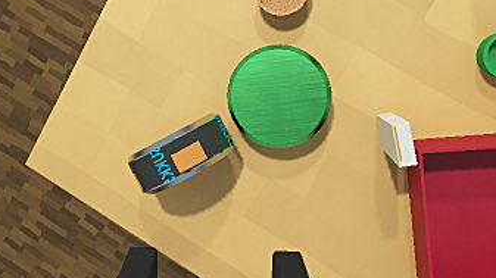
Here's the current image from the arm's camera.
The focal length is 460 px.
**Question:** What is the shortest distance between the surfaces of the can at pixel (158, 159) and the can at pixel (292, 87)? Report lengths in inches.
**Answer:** 0.3

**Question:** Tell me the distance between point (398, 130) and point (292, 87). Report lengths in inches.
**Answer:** 3.4

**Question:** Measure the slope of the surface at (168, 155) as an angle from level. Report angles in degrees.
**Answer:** 6

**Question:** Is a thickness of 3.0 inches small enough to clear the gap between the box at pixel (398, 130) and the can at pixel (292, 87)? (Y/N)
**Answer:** N

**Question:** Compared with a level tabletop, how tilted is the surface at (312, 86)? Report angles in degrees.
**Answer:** 0

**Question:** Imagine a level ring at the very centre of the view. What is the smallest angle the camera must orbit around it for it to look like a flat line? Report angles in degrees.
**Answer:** 79

